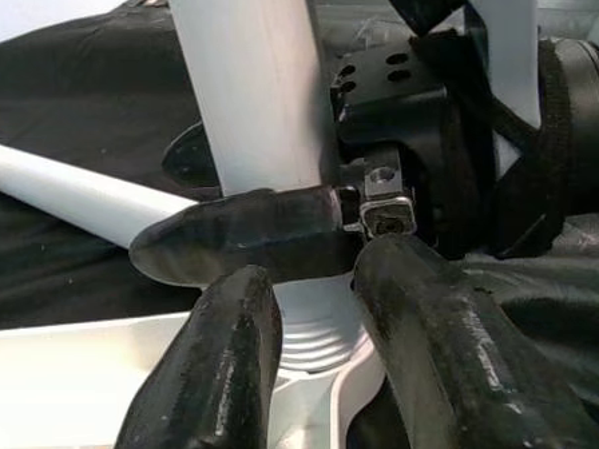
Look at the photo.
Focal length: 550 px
Distance from camera: which is greater, the spot at pixel (536, 157) or the spot at pixel (519, 364)? spot at pixel (536, 157)
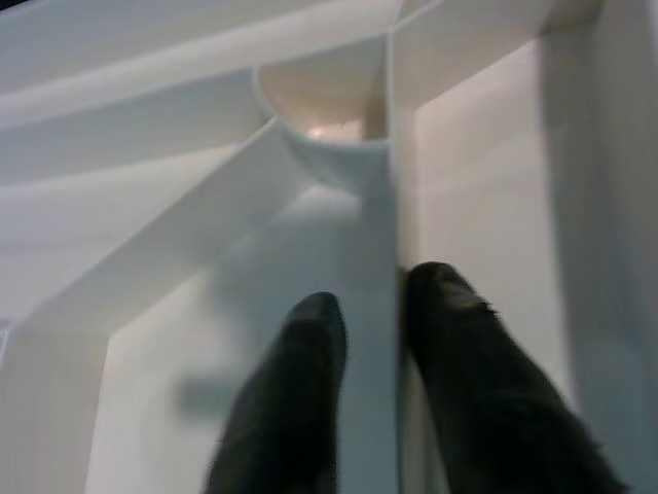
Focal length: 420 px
Distance from camera: which is greater, the spot at pixel (448, 78) or the spot at pixel (134, 168)? spot at pixel (134, 168)
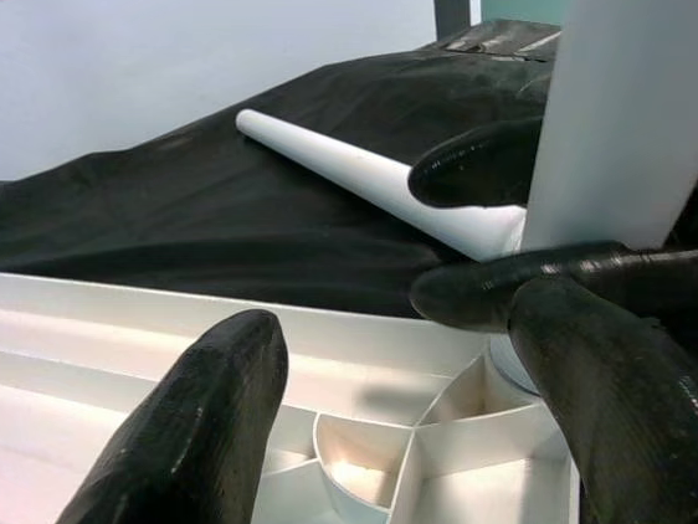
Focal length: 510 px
Distance from camera: which is greater, the spot at pixel (472, 158) or the spot at pixel (632, 240)? spot at pixel (472, 158)
